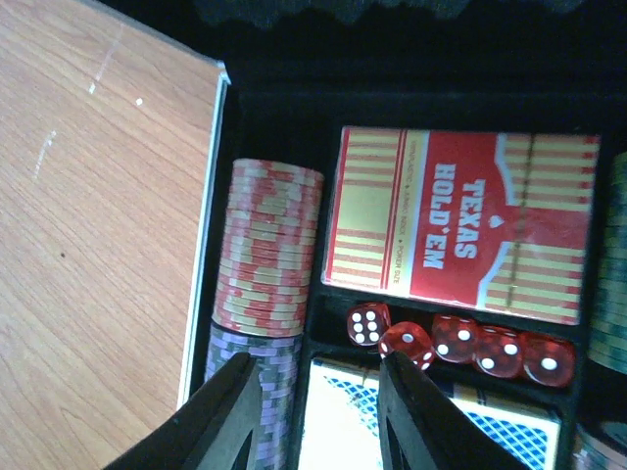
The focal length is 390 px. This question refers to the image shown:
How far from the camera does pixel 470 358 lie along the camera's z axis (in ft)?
0.472

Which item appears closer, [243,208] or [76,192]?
[243,208]

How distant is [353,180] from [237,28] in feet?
0.249

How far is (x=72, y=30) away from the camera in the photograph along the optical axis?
0.812 feet

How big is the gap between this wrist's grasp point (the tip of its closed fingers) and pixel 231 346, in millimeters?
64

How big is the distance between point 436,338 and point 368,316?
0.027 metres

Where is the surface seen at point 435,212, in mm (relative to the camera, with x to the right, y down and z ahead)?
(45, -8, 143)

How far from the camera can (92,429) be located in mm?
228

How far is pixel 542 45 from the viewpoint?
0.394 ft

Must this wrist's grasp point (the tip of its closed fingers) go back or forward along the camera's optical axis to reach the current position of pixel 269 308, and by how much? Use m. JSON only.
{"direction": "forward", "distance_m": 0.054}

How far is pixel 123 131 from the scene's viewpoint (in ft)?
0.753

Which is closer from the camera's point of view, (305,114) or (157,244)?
(305,114)

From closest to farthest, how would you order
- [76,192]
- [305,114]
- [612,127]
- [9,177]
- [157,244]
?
[612,127] → [305,114] → [157,244] → [76,192] → [9,177]

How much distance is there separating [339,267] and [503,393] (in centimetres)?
7.7

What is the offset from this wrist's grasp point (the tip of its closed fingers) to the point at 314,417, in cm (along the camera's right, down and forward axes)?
(-0.1, 4.1, 6.1)

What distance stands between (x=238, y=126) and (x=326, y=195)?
5.2 cm

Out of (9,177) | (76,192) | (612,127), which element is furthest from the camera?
(9,177)

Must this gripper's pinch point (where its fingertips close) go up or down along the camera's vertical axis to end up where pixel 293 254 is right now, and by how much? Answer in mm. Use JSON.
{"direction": "up", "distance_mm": 26}

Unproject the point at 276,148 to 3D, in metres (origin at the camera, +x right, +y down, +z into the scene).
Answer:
(-0.017, -0.038, 0.171)

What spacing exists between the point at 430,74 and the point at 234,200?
8.7 cm

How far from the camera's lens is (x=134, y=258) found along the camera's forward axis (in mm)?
223

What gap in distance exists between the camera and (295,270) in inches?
6.04

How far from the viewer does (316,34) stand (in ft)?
0.471

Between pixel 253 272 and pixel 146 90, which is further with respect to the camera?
pixel 146 90

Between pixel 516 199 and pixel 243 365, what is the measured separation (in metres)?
0.110

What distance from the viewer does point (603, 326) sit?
0.402 ft

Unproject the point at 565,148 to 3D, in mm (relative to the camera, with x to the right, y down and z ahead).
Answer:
(87, -30, 131)
